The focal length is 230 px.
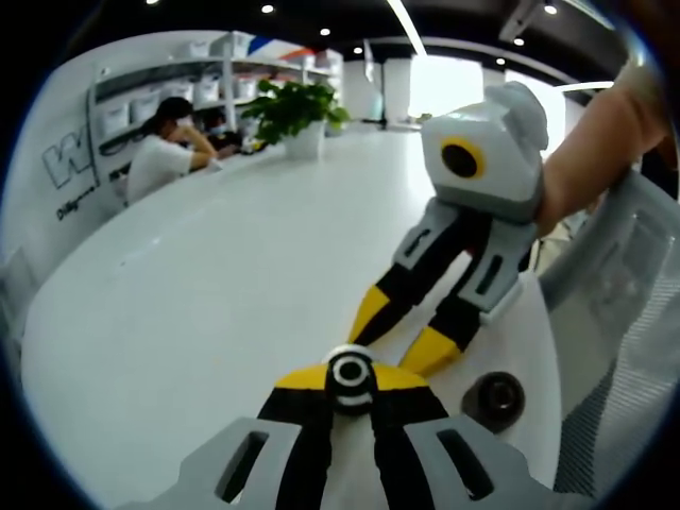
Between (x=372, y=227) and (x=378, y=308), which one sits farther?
(x=372, y=227)

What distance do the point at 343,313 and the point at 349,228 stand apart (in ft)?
0.461

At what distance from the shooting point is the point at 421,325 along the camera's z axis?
0.168 metres

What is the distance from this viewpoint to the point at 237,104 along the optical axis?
183.9cm

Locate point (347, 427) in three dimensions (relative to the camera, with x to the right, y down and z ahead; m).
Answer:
(0.001, 0.099, 0.108)

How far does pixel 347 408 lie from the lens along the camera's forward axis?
0.353 ft

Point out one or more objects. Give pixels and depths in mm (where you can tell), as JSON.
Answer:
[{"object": "seated person", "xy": [165, 154]}, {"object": "wheel", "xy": [350, 374], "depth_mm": 120}]

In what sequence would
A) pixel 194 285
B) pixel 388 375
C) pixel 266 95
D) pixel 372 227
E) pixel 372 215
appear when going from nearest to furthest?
pixel 388 375
pixel 194 285
pixel 372 227
pixel 372 215
pixel 266 95

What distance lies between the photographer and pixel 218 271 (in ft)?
0.763

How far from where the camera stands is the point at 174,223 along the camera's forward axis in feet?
1.188

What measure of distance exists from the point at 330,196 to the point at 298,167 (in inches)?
11.14

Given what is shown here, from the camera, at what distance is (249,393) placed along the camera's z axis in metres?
0.124

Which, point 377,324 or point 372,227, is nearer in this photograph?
point 377,324

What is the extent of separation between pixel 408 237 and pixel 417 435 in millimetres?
133

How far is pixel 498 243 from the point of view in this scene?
0.108m

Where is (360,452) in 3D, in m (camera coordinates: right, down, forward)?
(0.008, 0.109, 0.095)

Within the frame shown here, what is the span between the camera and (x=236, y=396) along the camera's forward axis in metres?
0.121

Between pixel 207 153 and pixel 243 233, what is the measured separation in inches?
34.44
